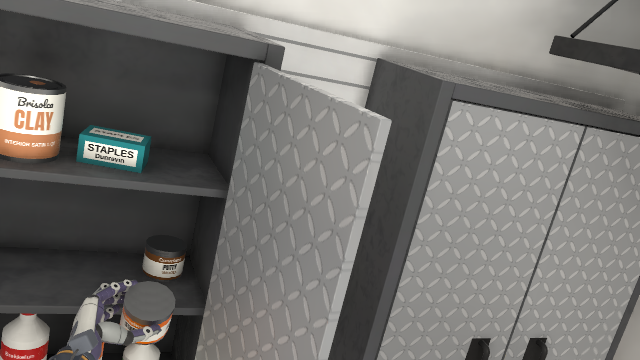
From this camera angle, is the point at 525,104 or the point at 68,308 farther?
the point at 525,104

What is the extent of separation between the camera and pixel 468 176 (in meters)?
1.20

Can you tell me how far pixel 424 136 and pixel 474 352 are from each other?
56.1 centimetres

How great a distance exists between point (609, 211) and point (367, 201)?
0.91 meters

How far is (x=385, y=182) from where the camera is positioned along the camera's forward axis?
1254mm

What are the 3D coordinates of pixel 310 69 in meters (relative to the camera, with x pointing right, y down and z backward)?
(-0.021, -0.243, -1.301)

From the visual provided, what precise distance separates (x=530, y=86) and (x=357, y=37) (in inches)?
19.97

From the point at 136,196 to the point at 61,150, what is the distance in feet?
0.70

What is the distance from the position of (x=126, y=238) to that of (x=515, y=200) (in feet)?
2.73

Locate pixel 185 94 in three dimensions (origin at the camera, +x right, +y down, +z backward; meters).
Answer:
(-0.273, -0.174, -1.201)

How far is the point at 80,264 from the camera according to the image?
1.17 metres

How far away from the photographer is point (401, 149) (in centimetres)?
121.0

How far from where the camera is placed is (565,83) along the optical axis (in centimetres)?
159.7

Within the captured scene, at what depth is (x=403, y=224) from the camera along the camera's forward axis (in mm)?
1181

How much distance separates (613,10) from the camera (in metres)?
1.57

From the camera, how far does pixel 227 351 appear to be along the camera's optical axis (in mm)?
989

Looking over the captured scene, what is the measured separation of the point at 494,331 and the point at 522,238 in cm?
23.7

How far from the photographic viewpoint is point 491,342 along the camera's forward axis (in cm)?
138.6

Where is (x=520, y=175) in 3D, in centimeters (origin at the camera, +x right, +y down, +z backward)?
(42.2, -0.9, -124.6)

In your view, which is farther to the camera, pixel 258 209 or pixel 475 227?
pixel 475 227

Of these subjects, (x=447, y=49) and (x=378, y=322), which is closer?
(x=378, y=322)

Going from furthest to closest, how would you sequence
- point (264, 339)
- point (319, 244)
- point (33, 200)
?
point (33, 200), point (264, 339), point (319, 244)

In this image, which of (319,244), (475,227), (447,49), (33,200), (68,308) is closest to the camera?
(319,244)
